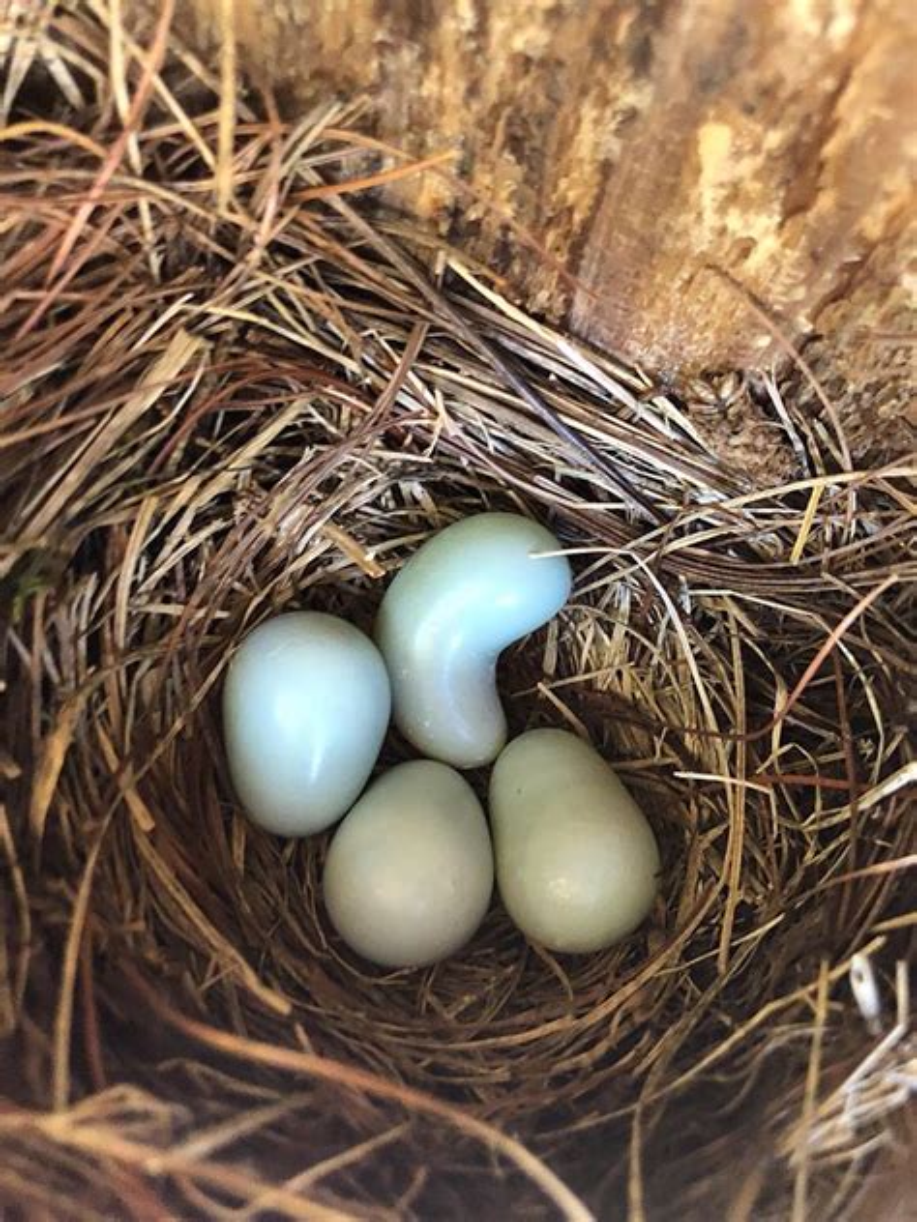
Q1. real length of the egg at [465, 629]? (Unit: cm) Digits only.
A1. 2

Q2. Can you tell how far the egg at [465, 629] is from the camera? (Unit: cm) Digits only.
A2. 17

